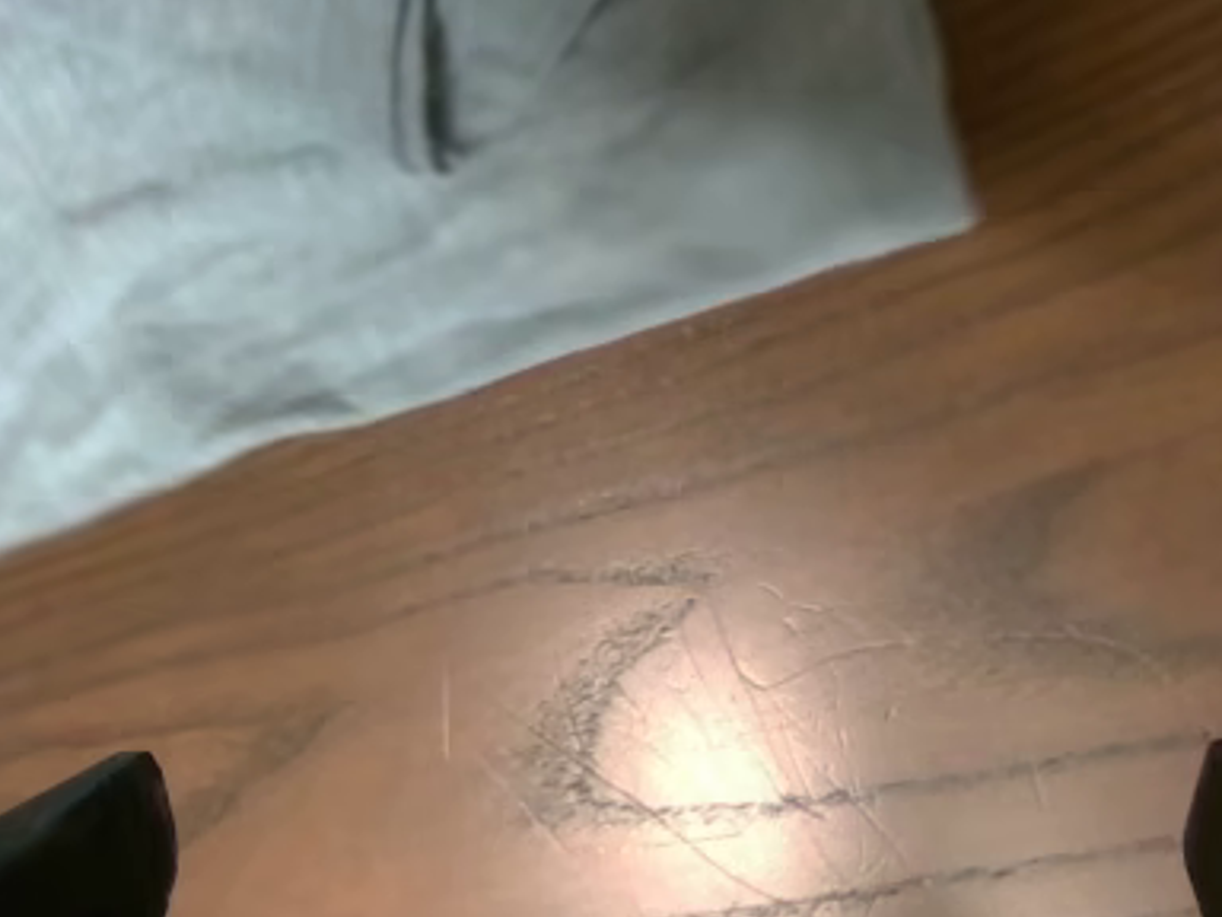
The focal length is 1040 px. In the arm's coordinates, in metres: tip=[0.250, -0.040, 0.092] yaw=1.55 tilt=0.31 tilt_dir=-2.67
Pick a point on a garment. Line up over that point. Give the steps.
Garment: at (176, 170)
Where the gripper would land: (757, 550)
Offset right in the picture ~ -0.115 m
Offset up in the picture ~ 0.073 m
Picture right, in the arm's axes = (cos(yaw), sin(yaw)) = (cos(1.55), sin(1.55)) = (0.021, 1.000)
Picture up, in the arm's axes = (-sin(yaw), cos(yaw)) = (-1.000, 0.021)
Move = offset right * picture right + offset up * picture up = -0.115 * (0.021, 1.000) + 0.073 * (-1.000, 0.021) = (-0.075, -0.113) m
New position = tip + move = (0.250, -0.040) + (-0.075, -0.113) = (0.175, -0.153) m
Distance to move = sqrt((-0.075)**2 + (-0.113)**2) = 0.136 m
Lined up before moving (within 0.02 m)? 0.136 >= 0.02, so no
